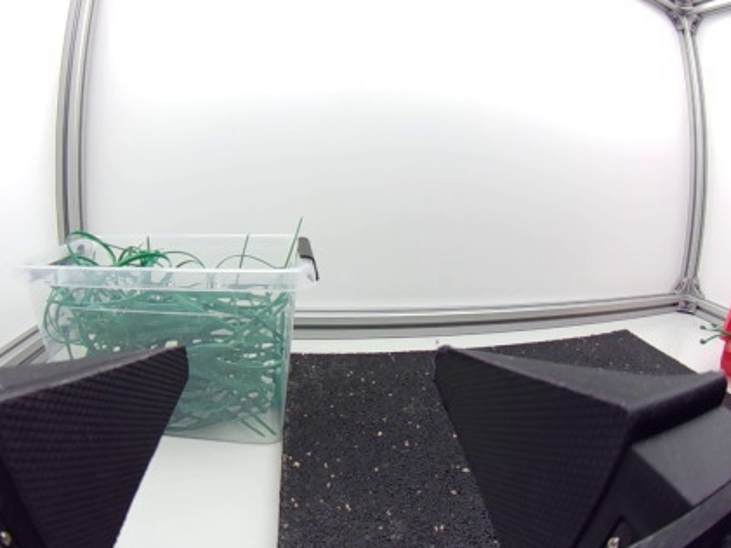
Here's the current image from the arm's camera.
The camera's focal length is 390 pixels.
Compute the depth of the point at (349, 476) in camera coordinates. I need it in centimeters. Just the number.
29.3
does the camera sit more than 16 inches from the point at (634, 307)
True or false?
true
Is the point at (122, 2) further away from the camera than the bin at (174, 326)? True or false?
true
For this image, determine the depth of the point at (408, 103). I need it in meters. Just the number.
0.587
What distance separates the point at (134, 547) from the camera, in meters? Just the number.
0.189
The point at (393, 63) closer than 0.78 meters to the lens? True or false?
true
